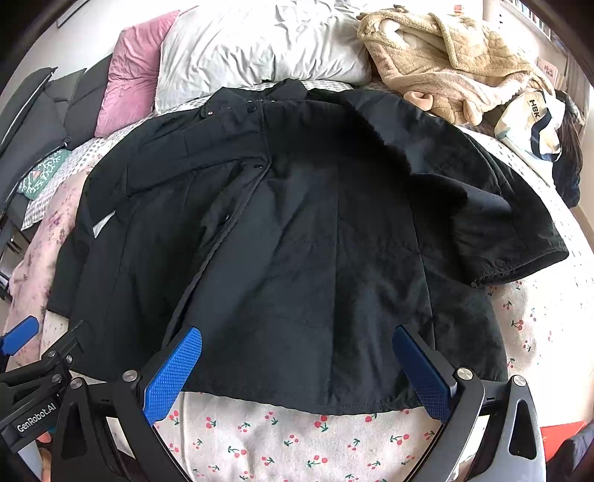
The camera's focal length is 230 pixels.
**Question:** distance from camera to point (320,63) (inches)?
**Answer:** 22.0

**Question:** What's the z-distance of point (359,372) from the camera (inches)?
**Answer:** 6.5

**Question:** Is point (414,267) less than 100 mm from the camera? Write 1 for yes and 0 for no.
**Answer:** 0

